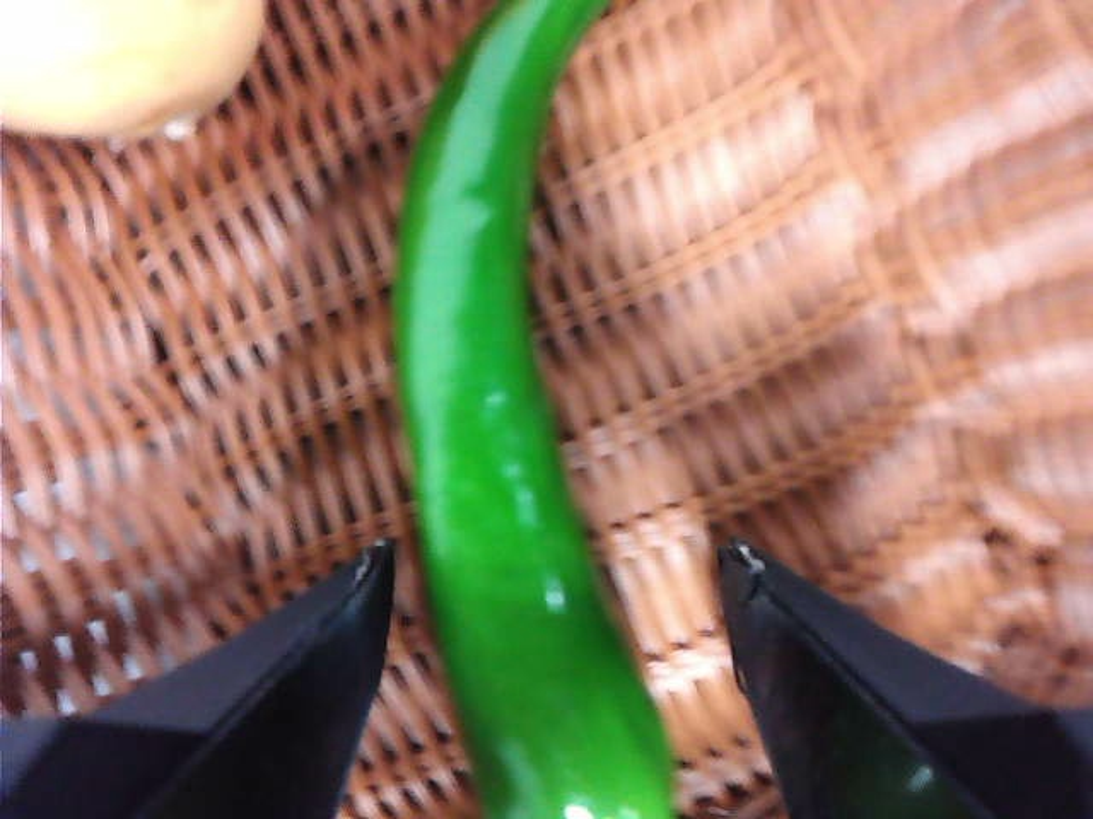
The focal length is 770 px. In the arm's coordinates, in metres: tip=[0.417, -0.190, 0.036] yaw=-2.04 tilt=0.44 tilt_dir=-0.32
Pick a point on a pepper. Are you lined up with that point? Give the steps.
Pepper: at (497, 495)
Going straight down, the gripper lands at: (558, 567)
Offset right in the image: about -0.008 m
Offset up in the image: about 0.013 m
Image right, in the arm's axes = (cos(yaw), sin(yaw)) = (cos(-2.04), sin(-2.04)) = (-0.452, -0.892)
Image up, in the arm's axes = (-sin(yaw), cos(yaw)) = (0.892, -0.452)
Move = offset right * image right + offset up * image up = -0.008 * (-0.452, -0.892) + 0.013 * (0.892, -0.452) = (0.015, 0.001) m
New position = tip + move = (0.417, -0.190) + (0.015, 0.001) = (0.432, -0.189) m
Distance to move = sqrt(0.015^2 + 0.001^2) = 0.015 m
Lined up (within 0.02 m)? 0.015 < 0.02, so yes
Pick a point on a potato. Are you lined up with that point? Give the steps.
Potato: at (122, 62)
Going straight down, the gripper lands at: (558, 567)
Offset right in the image: about -0.055 m
Offset up in the image: about 0.072 m
Image right, in the arm's axes = (cos(yaw), sin(yaw)) = (cos(-2.04), sin(-2.04)) = (-0.452, -0.892)
Image up, in the arm's axes = (-sin(yaw), cos(yaw)) = (0.892, -0.452)
Move = offset right * image right + offset up * image up = -0.055 * (-0.452, -0.892) + 0.072 * (0.892, -0.452) = (0.089, 0.017) m
New position = tip + move = (0.417, -0.190) + (0.089, 0.017) = (0.506, -0.173) m
Distance to move = sqrt(0.089^2 + 0.017^2) = 0.091 m
Lined up (within 0.02 m)? 0.091 >= 0.02, so no
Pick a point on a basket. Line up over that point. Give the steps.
Basket: at (818, 340)
Going straight down, the gripper lands at: (558, 567)
Offset right in the image: about 0.047 m
Offset up in the image: about 0.040 m
Image right, in the arm's axes = (cos(yaw), sin(yaw)) = (cos(-2.04), sin(-2.04)) = (-0.452, -0.892)
Image up, in the arm's axes = (-sin(yaw), cos(yaw)) = (0.892, -0.452)
Move = offset right * image right + offset up * image up = 0.047 * (-0.452, -0.892) + 0.040 * (0.892, -0.452) = (0.014, -0.060) m
New position = tip + move = (0.417, -0.190) + (0.014, -0.060) = (0.431, -0.250) m
Distance to move = sqrt(0.014^2 + (-0.060)^2) = 0.062 m
Lined up to begin with (within 0.02 m)? 0.062 >= 0.02, so no
